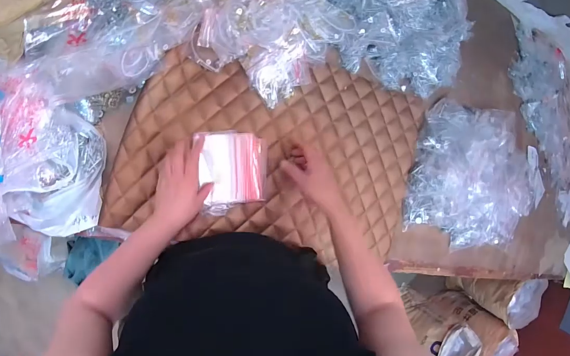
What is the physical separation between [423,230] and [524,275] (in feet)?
2.431

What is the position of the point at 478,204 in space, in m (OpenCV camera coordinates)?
(0.501, 0.051, 0.718)

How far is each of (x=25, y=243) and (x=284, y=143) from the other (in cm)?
123.4

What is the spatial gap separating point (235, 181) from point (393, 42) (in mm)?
450

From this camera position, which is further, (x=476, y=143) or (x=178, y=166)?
(x=476, y=143)

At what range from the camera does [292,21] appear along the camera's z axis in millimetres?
570

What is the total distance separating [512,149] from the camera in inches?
27.84

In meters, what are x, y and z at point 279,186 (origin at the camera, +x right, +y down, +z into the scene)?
(-0.011, 0.018, 0.649)

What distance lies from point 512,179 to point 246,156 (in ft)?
2.272

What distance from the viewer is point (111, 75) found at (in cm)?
50.9

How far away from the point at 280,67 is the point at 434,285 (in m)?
1.606

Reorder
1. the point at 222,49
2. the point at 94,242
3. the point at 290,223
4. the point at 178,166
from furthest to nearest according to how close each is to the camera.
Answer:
the point at 94,242 → the point at 290,223 → the point at 222,49 → the point at 178,166

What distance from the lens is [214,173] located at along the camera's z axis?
597 millimetres

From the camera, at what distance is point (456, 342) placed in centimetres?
129.2

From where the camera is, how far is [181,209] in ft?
1.651

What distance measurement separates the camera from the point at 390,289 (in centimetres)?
43.4

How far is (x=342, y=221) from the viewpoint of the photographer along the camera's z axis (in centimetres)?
50.5

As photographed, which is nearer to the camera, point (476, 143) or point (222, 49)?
point (222, 49)

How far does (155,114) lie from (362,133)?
433 mm

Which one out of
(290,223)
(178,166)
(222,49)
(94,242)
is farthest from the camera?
(94,242)

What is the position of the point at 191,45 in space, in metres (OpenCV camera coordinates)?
(-0.168, -0.252, 0.548)

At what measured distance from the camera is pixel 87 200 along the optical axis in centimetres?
51.0
